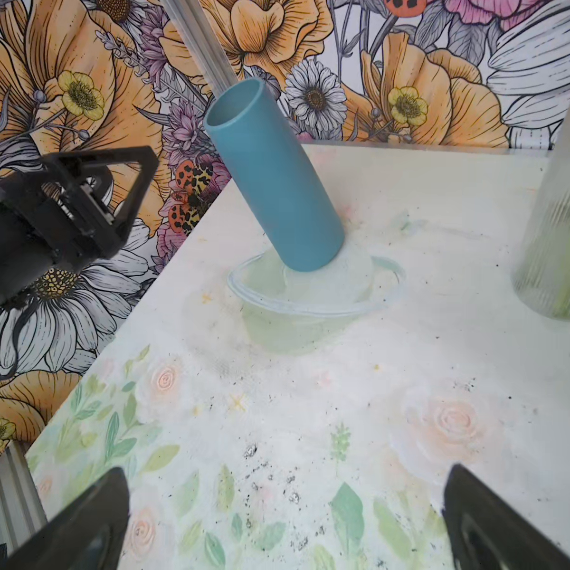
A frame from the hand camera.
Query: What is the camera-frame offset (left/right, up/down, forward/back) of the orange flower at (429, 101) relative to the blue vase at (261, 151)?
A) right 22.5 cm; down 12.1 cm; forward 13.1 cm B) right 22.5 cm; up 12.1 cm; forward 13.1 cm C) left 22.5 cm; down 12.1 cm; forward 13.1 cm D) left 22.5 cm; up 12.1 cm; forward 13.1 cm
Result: B) right 22.5 cm; up 12.1 cm; forward 13.1 cm
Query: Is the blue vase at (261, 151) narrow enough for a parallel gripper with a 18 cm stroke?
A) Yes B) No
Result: A) Yes
